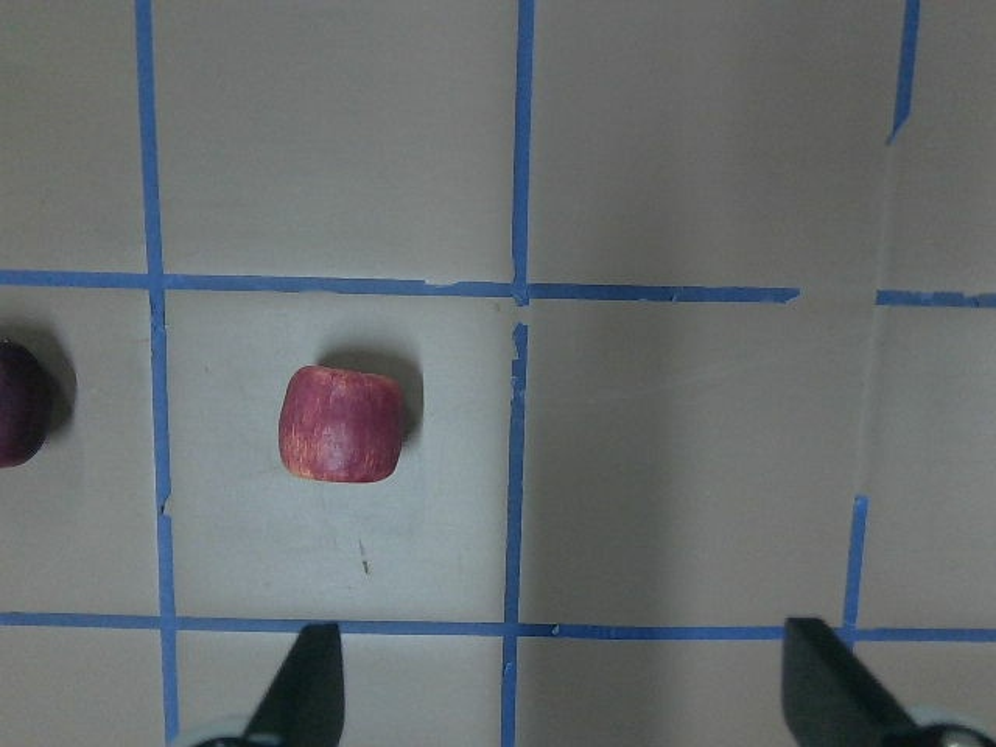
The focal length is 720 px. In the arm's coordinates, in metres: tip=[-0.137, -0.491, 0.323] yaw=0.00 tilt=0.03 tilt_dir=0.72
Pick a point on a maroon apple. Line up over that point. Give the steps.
Maroon apple: at (25, 392)
Where the gripper would land: (515, 414)
Error right in the picture ≈ -0.307 m
Error up in the picture ≈ 0.025 m
Picture right, in the arm's axes = (cos(yaw), sin(yaw)) = (cos(0.00), sin(0.00)) = (1.000, 0.000)
Picture up, in the arm's axes = (-sin(yaw), cos(yaw)) = (0.000, 1.000)
Move = error right · picture right + error up · picture up = -0.307 · (1.000, 0.000) + 0.025 · (0.000, 1.000) = (-0.307, 0.025) m
New position = tip + move = (-0.137, -0.491) + (-0.307, 0.025) = (-0.444, -0.466) m
Distance to move = √((-0.307)² + 0.025²) = 0.308 m
Lined up before moving (within 0.02 m)? 0.308 ≥ 0.02, so no
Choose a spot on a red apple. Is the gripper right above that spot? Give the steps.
Red apple: at (340, 416)
Where the gripper would land: (515, 414)
Error right in the picture ≈ -0.105 m
Error up in the picture ≈ 0.010 m
Picture right, in the arm's axes = (cos(yaw), sin(yaw)) = (cos(0.00), sin(0.00)) = (1.000, 0.000)
Picture up, in the arm's axes = (-sin(yaw), cos(yaw)) = (0.000, 1.000)
Move = error right · picture right + error up · picture up = -0.105 · (1.000, 0.000) + 0.010 · (0.000, 1.000) = (-0.105, 0.010) m
New position = tip + move = (-0.137, -0.491) + (-0.105, 0.010) = (-0.242, -0.481) m
Distance to move = √((-0.105)² + 0.010²) = 0.105 m
Lined up (within 0.02 m)? 0.105 ≥ 0.02, so no
